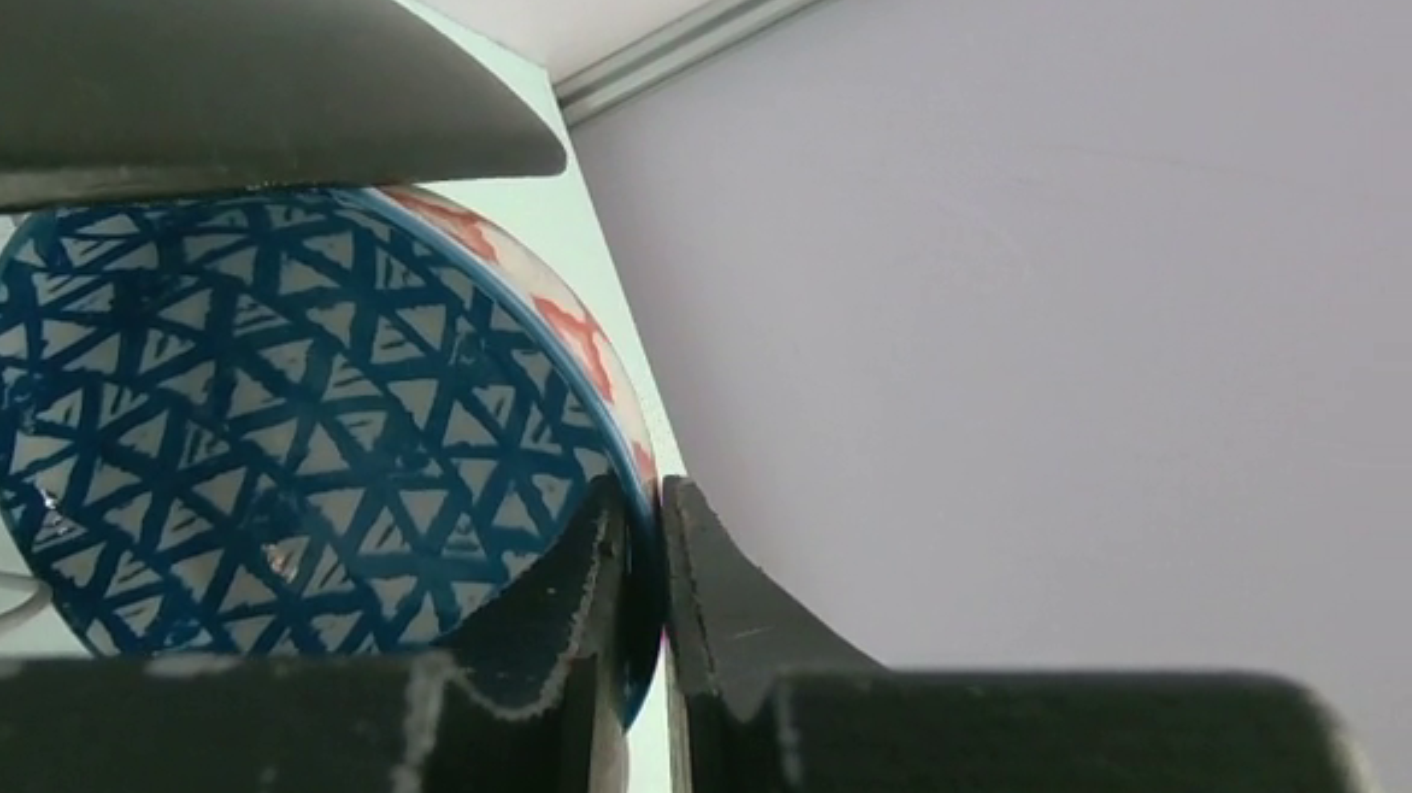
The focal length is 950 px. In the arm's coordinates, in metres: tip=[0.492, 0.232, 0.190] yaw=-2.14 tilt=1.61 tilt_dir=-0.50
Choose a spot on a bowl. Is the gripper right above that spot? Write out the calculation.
Bowl: at (280, 408)
Spot straight below the gripper: (344, 608)
Offset right in the picture: about -0.027 m
Offset up in the picture: about 0.030 m
Picture right, in the arm's axes = (cos(yaw), sin(yaw)) = (cos(-2.14), sin(-2.14)) = (-0.539, -0.842)
Picture up, in the arm's axes = (-sin(yaw), cos(yaw)) = (0.842, -0.539)
Move = offset right * picture right + offset up * picture up = -0.027 * (-0.539, -0.842) + 0.030 * (0.842, -0.539) = (0.040, 0.007) m
Goal = tip + move = (0.492, 0.232) + (0.040, 0.007) = (0.532, 0.239) m
Length of the move = sqrt(0.040^2 + 0.007^2) = 0.041 m
Lined up (within 0.02 m)? 0.041 >= 0.02, so no
